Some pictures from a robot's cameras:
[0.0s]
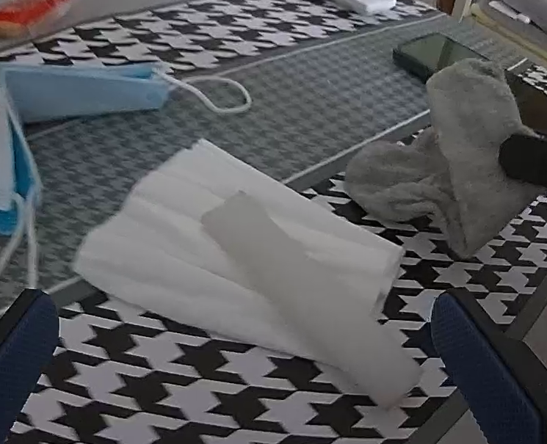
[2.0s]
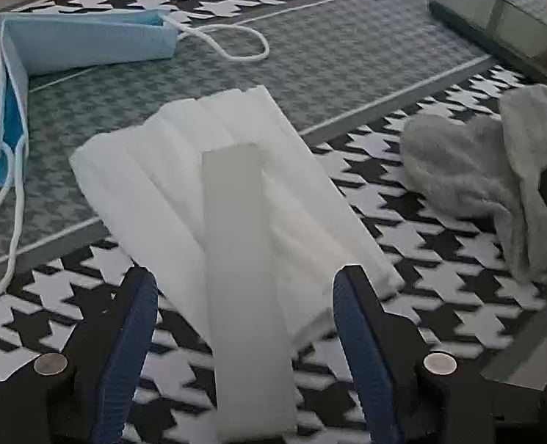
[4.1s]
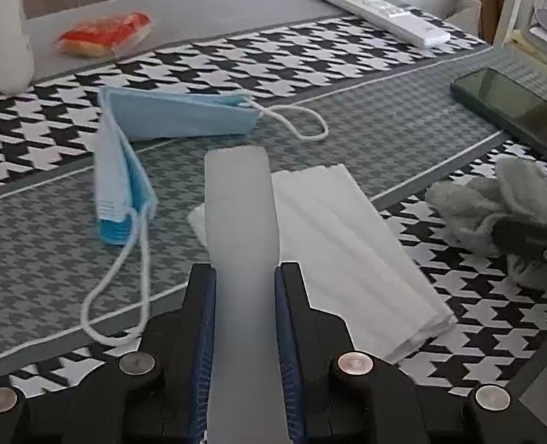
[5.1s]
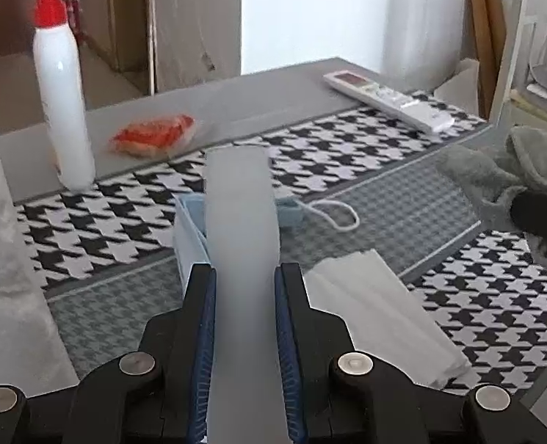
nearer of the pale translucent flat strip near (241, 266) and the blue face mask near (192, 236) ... The pale translucent flat strip
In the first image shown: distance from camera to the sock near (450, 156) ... 186mm
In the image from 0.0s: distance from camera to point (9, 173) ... 168mm
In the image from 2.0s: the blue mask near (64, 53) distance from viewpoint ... 208mm
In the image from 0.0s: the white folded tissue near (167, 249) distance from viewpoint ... 179mm
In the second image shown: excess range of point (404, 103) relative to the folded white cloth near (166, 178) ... 48mm
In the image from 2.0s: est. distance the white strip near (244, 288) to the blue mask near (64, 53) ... 160mm
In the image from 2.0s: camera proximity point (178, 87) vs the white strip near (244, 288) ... The white strip near (244, 288)
